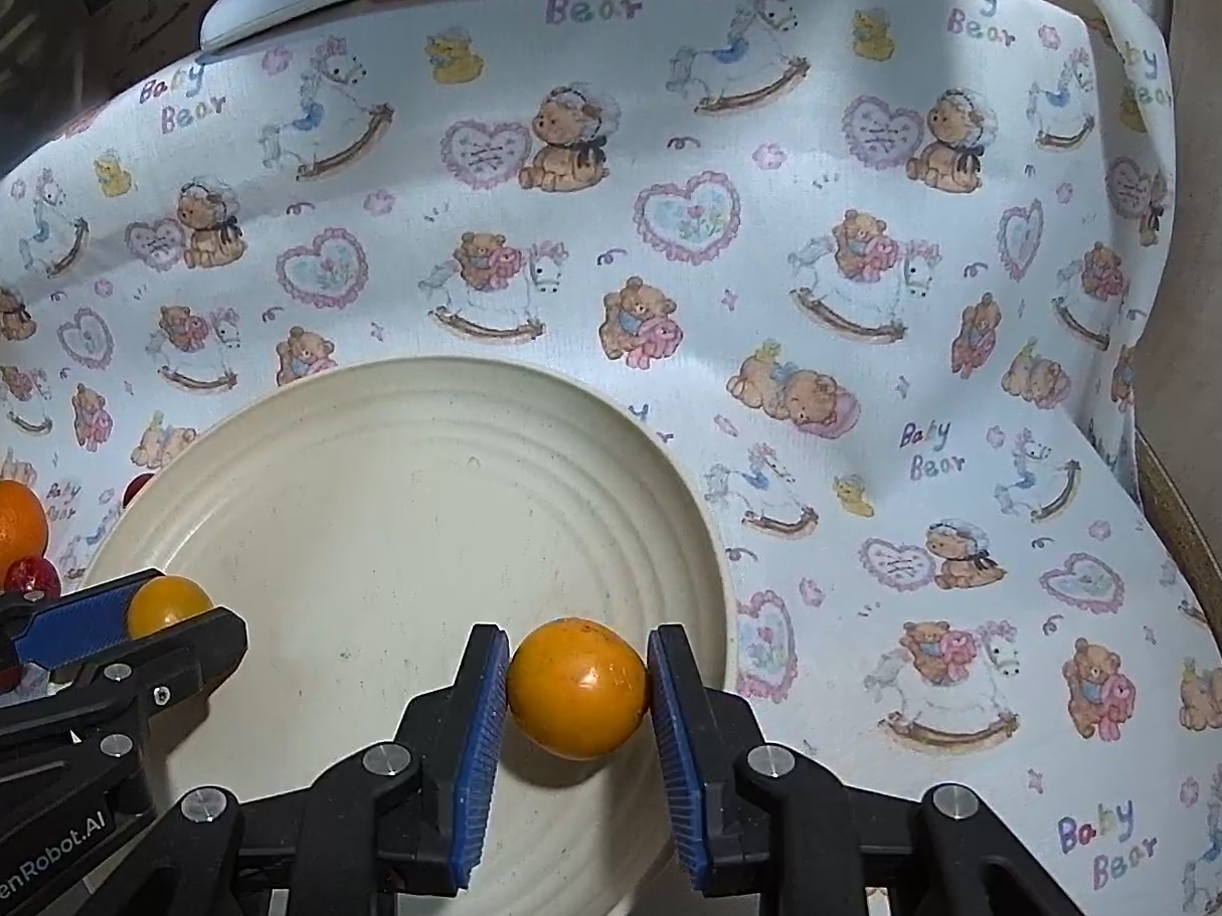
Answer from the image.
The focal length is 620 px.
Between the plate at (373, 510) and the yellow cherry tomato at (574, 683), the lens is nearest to the yellow cherry tomato.
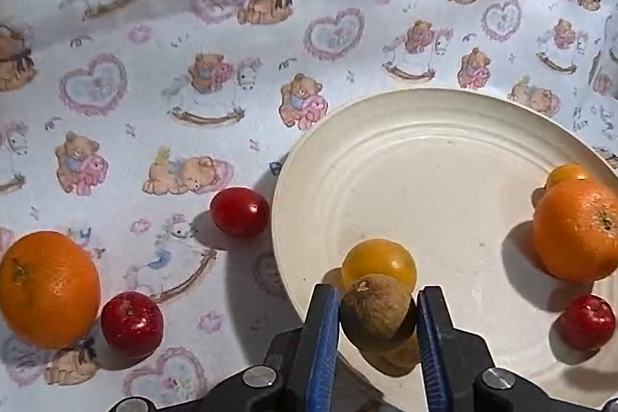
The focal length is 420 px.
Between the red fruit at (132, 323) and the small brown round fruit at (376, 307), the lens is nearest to the small brown round fruit.
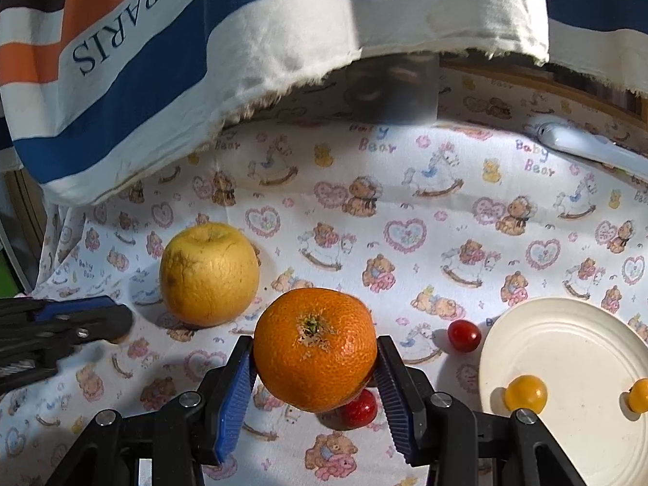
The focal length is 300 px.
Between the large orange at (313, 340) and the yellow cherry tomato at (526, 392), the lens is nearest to the large orange.
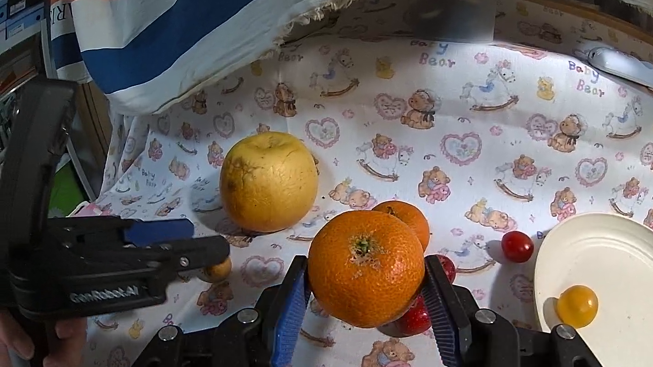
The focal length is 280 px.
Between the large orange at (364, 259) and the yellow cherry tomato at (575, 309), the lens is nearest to the large orange.
